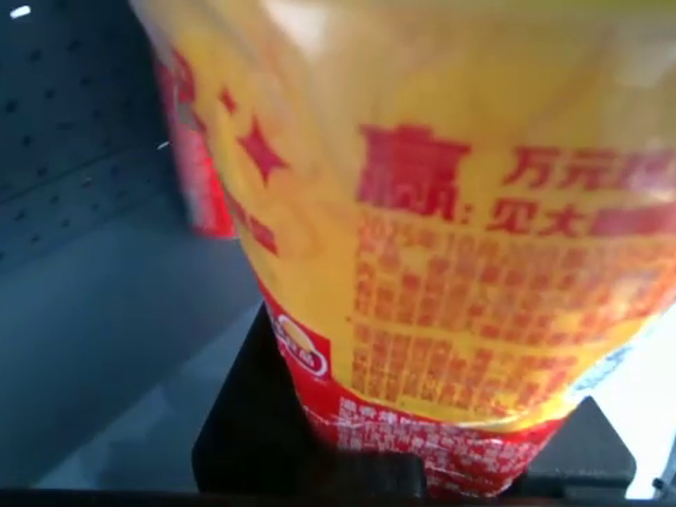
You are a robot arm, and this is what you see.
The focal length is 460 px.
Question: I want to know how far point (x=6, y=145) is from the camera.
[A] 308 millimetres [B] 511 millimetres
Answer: [A] 308 millimetres

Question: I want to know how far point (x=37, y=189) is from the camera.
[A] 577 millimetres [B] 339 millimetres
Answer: [B] 339 millimetres

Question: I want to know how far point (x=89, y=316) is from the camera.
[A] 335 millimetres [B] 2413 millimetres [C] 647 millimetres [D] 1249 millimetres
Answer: [A] 335 millimetres

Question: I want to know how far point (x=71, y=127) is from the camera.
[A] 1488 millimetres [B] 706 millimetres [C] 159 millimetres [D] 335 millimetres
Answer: [D] 335 millimetres

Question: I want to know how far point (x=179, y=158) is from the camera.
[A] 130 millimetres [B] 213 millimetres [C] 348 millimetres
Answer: [C] 348 millimetres

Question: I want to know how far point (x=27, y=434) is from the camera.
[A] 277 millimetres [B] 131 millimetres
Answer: [A] 277 millimetres

